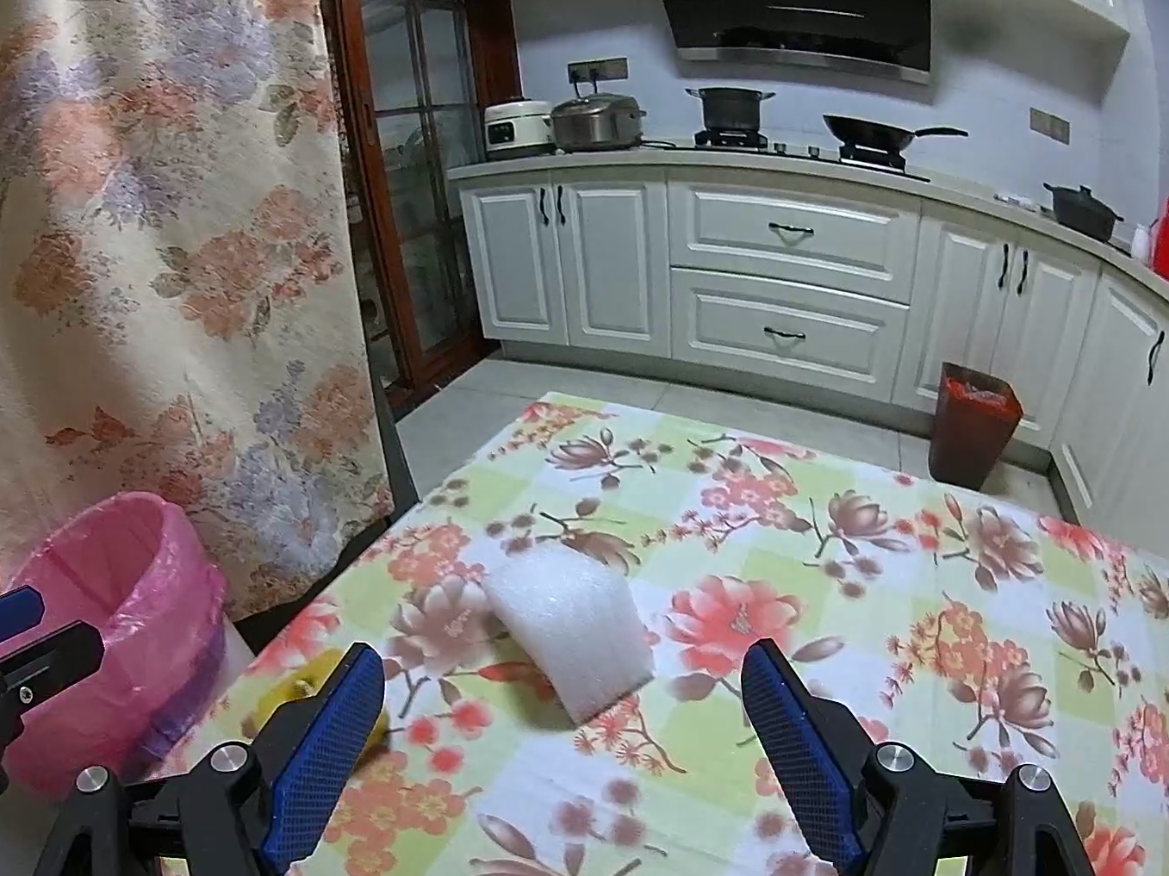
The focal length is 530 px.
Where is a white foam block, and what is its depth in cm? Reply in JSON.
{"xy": [568, 611], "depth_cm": 23.8}
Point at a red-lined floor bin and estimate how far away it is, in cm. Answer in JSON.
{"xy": [979, 412], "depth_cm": 103.7}
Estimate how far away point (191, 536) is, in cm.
29.5
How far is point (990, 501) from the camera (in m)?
0.324
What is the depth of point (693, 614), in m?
0.289
